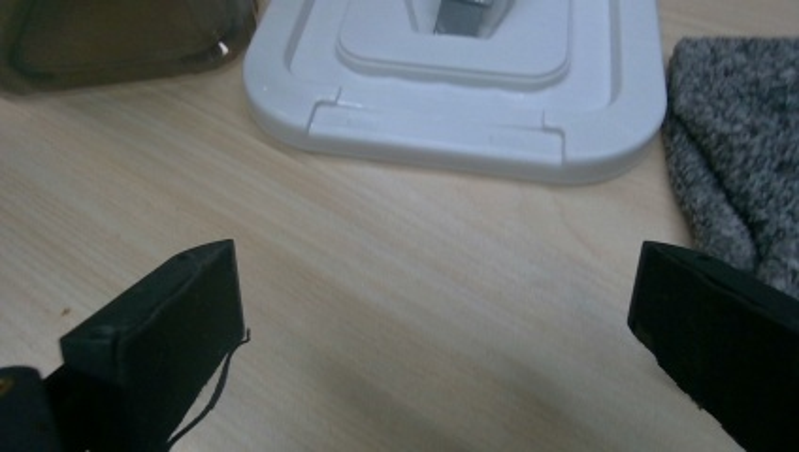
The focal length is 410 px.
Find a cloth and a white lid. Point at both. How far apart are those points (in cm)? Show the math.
Cloth: at (735, 170), depth ≈ 13.1 cm
White lid: at (453, 85), depth ≈ 16.9 cm
Offset across the image ≈ 9.5 cm
Depth offset = 16.9 − 13.1 = 3.8 cm
Distance = √(offset across the image² + depth offset²) = √(9.5² + 3.8²) = 10.2 cm
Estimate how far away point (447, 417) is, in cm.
11.7
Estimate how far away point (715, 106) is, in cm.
13.9
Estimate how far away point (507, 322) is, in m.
0.129
